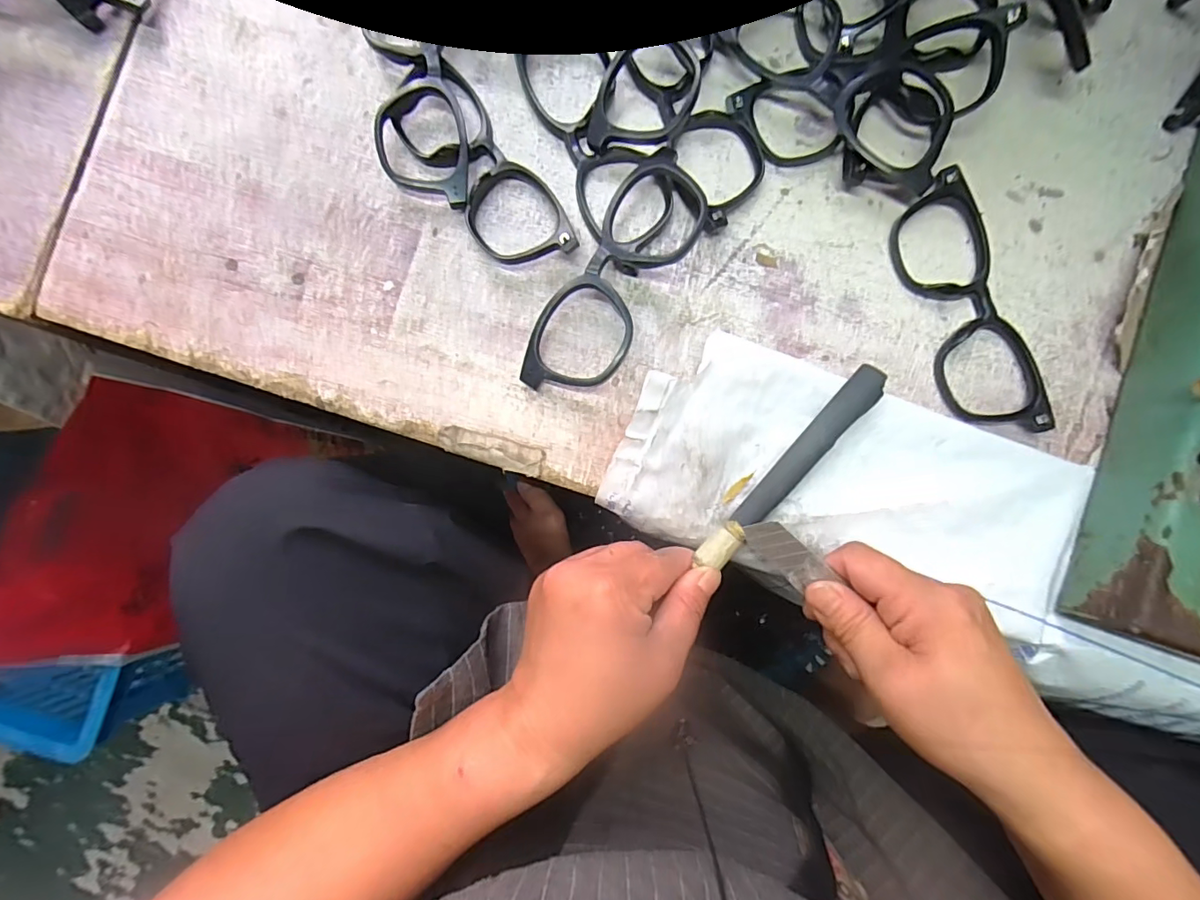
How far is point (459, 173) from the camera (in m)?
0.26
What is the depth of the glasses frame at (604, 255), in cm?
26.5
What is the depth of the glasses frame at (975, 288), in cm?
26.7
